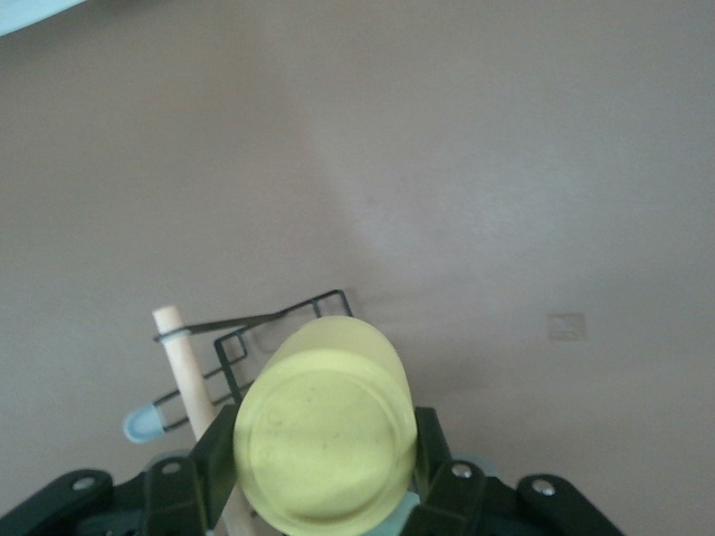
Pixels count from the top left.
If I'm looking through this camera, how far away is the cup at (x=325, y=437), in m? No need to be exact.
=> approx. 0.13 metres
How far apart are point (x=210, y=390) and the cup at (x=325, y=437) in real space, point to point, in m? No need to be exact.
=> approx. 0.31 metres
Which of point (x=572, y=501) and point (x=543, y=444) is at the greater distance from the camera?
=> point (x=543, y=444)
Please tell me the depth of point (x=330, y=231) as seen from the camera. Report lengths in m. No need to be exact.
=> approx. 0.40 metres
